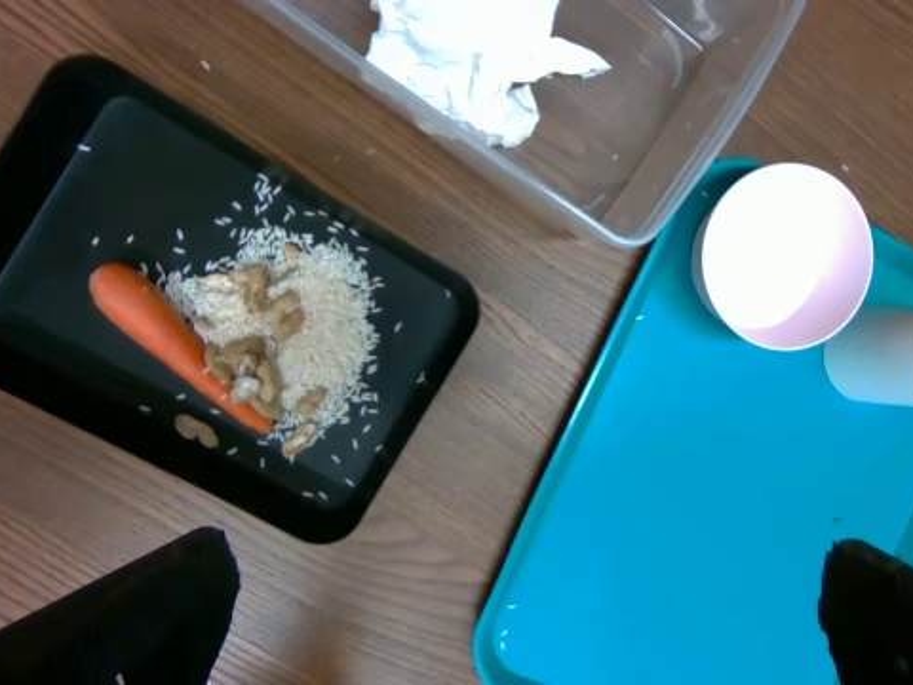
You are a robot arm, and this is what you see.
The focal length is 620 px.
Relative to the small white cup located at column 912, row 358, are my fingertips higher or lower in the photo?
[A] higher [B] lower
B
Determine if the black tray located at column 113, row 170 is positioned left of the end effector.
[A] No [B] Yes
B
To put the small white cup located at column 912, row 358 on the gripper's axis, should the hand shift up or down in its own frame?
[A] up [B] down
B
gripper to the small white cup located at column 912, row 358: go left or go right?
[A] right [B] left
A
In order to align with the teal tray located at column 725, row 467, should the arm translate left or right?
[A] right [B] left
A
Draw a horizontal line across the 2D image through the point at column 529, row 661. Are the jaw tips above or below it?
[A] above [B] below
A
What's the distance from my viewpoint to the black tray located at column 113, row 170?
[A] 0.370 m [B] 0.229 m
A
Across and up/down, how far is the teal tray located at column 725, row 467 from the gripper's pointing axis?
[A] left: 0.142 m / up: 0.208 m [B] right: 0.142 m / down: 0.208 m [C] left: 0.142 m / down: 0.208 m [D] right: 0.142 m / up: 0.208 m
B
